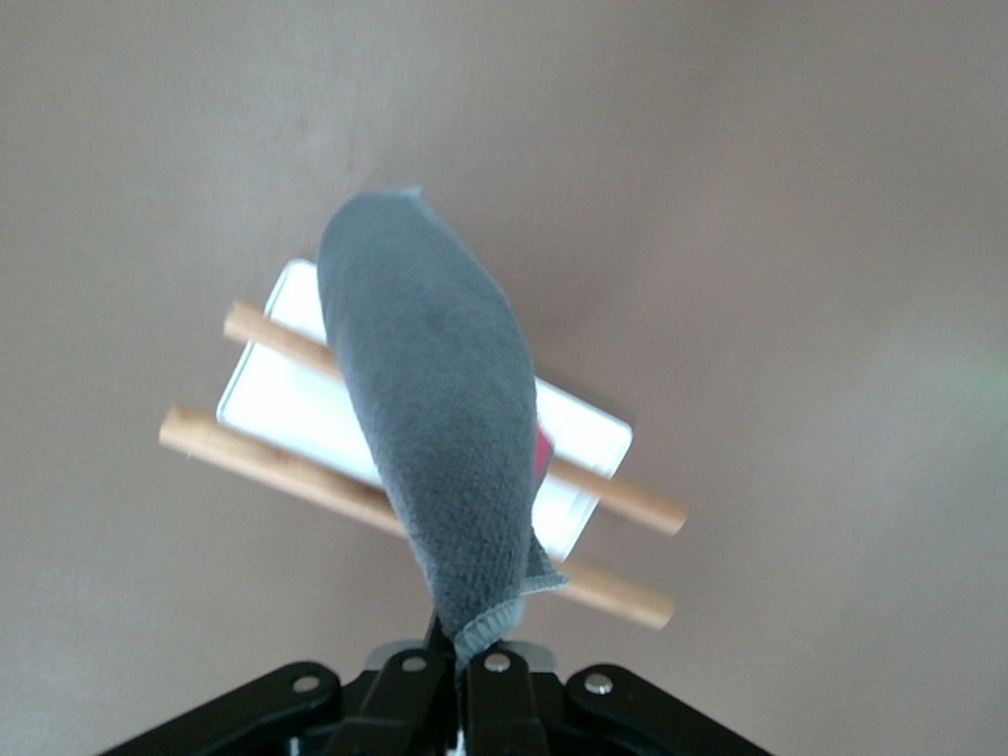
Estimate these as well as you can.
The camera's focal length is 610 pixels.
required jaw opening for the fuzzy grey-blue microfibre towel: 4.7 cm
